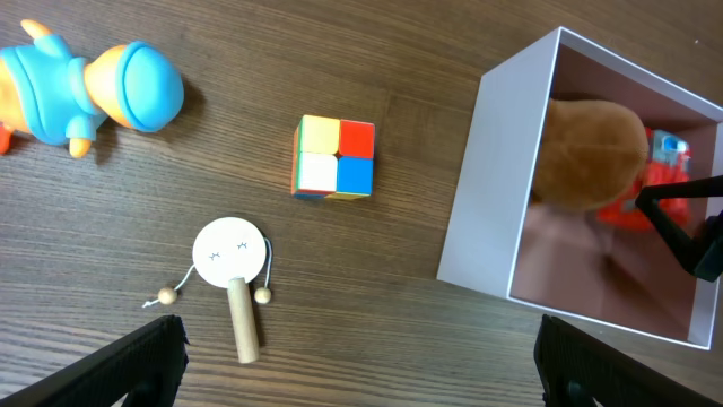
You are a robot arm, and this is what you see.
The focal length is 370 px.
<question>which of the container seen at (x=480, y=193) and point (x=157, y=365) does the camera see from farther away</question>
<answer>the container seen at (x=480, y=193)</answer>
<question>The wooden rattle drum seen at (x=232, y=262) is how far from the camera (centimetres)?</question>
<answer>around 26.0 cm</answer>
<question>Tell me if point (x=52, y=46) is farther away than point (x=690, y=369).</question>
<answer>no</answer>
